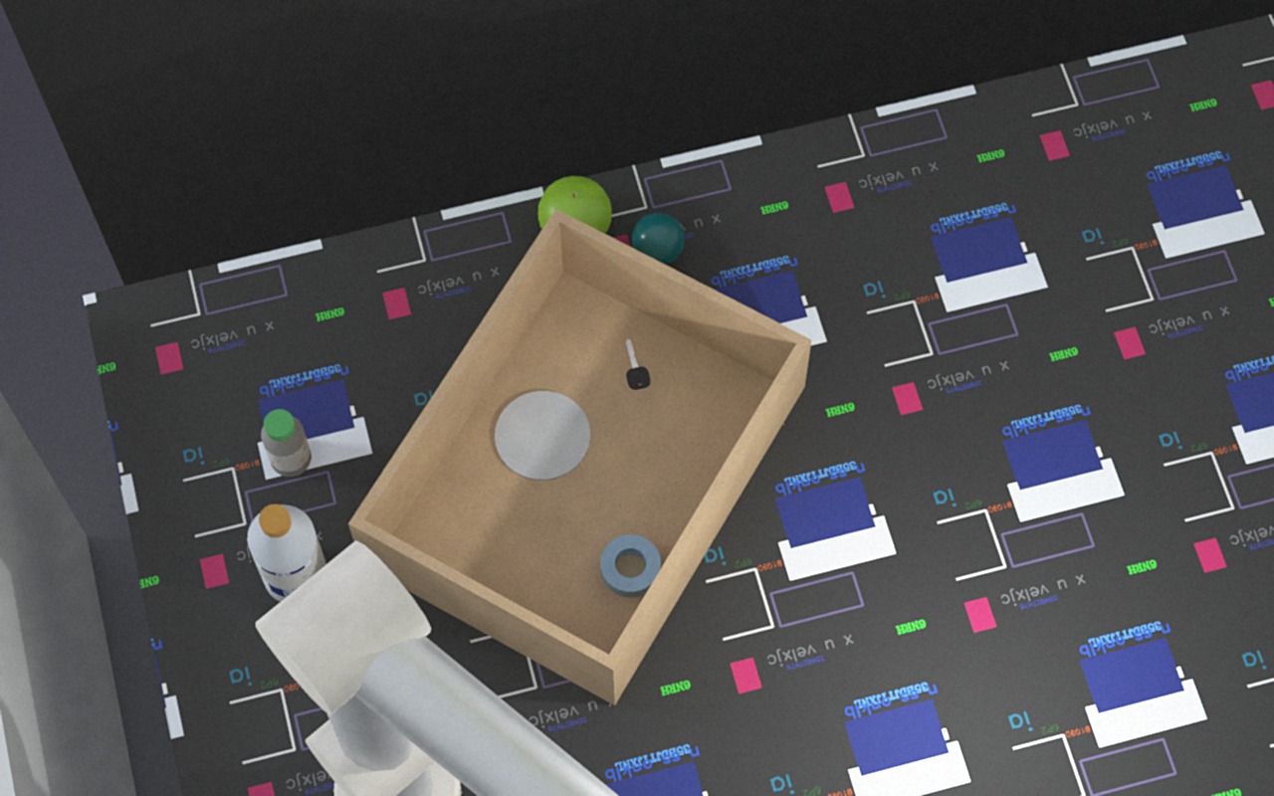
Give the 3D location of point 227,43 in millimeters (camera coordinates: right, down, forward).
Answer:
(-469, -407, 2863)

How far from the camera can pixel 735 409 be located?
2.62 meters

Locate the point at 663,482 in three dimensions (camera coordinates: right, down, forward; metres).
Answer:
(0.027, 0.087, 2.590)

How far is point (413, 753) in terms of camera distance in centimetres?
225.0

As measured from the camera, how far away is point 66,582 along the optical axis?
118.31 inches

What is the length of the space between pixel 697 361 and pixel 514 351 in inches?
7.65

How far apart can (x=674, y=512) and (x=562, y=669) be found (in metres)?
0.21

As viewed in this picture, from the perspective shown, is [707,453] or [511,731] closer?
[511,731]

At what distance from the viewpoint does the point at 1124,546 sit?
2.56m

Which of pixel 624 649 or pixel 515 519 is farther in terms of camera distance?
pixel 515 519

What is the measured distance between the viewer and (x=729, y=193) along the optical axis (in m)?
2.73

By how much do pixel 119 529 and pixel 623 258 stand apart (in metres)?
1.04

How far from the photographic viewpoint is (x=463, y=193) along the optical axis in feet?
10.94

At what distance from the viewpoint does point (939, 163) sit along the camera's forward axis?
274.0 cm

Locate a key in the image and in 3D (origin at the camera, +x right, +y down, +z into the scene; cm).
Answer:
[636, 372], at (-0.1, -2.7, 263.5)

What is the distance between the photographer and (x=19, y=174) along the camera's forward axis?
3.51 metres

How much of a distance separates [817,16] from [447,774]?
3.904ft
